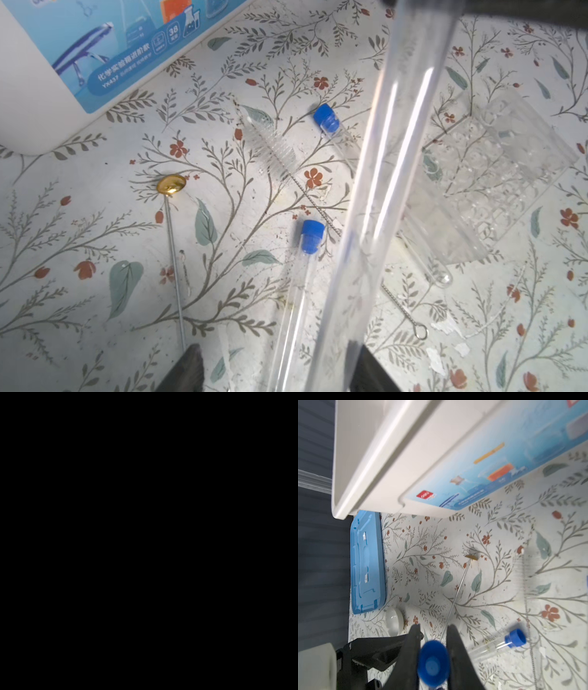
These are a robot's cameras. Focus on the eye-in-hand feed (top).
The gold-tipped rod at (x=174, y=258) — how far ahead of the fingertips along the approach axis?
About 3.1 inches, forward only.
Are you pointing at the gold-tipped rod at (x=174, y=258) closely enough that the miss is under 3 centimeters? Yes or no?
no
